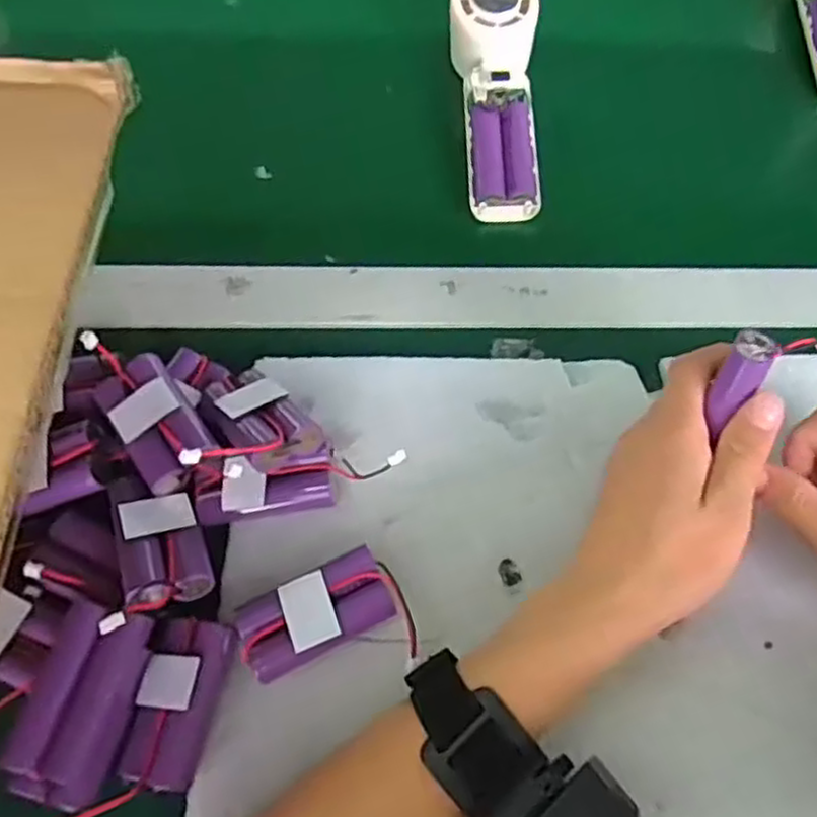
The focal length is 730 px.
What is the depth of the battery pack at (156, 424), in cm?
35.6
